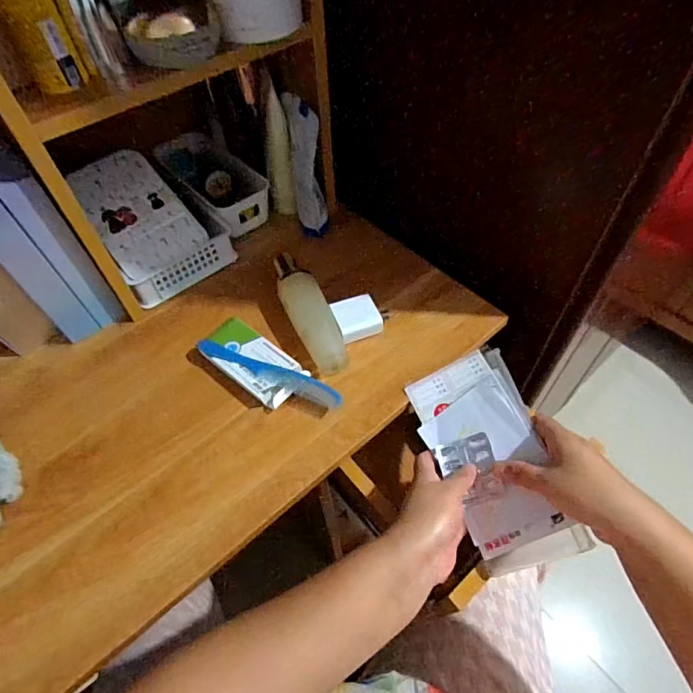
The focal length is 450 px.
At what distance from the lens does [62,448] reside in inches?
18.73

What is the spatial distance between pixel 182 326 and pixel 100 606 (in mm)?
302

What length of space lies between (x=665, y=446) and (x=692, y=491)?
0.435 feet

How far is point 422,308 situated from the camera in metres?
0.567

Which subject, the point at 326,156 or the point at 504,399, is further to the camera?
the point at 326,156

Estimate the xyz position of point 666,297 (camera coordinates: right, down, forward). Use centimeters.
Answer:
(85.1, -13.1, 120.4)

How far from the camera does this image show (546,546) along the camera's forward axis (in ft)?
1.303

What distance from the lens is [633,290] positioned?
1.235 meters

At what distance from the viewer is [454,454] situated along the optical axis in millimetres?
452

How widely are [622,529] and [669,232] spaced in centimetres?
107.4

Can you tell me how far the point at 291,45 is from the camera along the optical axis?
48.6cm

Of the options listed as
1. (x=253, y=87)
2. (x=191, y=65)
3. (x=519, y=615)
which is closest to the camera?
(x=191, y=65)

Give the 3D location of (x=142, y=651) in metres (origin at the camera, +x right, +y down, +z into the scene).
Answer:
(-0.234, 0.350, 0.519)

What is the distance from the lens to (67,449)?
476mm

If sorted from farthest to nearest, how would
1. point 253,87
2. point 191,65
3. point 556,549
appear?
1. point 253,87
2. point 191,65
3. point 556,549

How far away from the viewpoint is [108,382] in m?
0.533

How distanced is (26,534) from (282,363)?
28.9cm

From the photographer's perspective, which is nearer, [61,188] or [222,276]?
[61,188]

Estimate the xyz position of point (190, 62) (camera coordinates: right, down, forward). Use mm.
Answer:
(-150, -273, 434)

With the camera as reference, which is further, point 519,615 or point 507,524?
point 519,615

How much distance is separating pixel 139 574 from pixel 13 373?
0.310 metres

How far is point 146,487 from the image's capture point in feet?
1.482

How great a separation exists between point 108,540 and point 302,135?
0.484m
